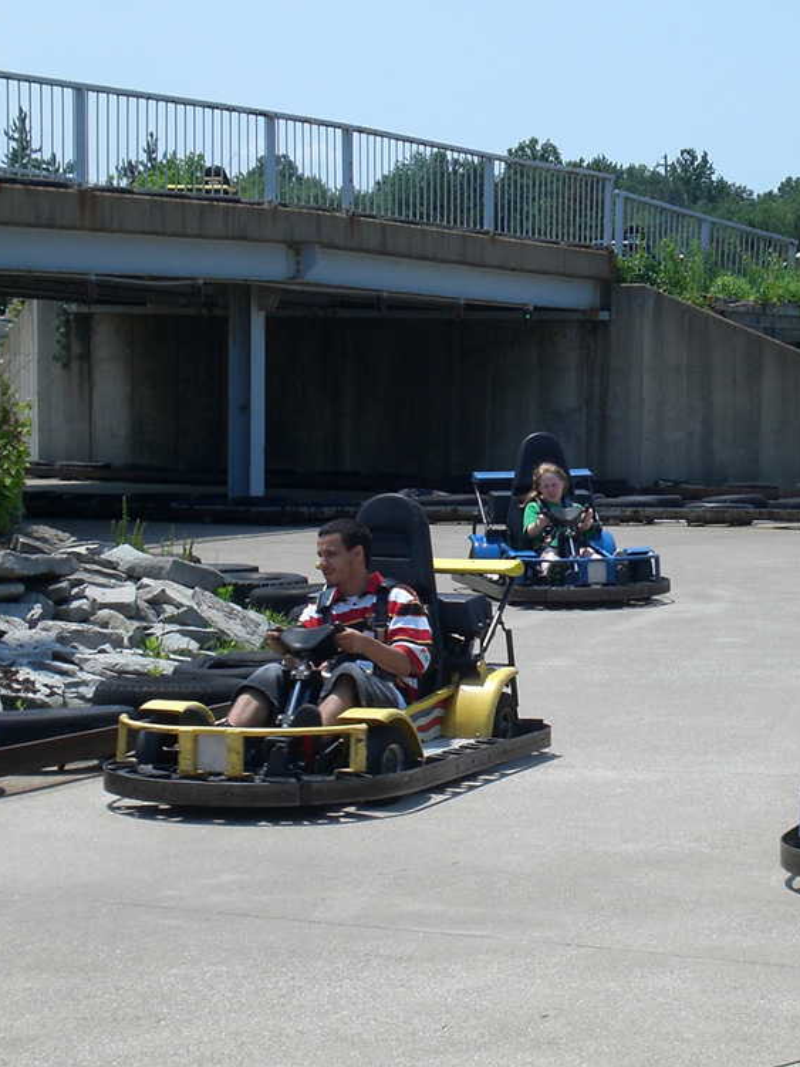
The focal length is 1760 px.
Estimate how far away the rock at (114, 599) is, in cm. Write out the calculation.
Opposite edges: (83, 593), (137, 593)
Physical size ≈ 34.3 cm
Size in the image = 137 - 83 = 54 px
Depth = focal length * physical size / size in the image = 1760 * 34.3 / 54 = 1117.9 cm
